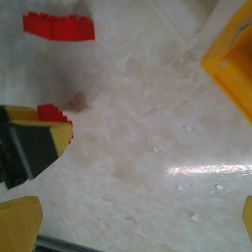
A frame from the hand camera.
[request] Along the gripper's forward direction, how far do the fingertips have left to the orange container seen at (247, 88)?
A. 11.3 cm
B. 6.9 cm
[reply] B.
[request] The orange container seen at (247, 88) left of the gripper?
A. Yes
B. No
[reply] B.
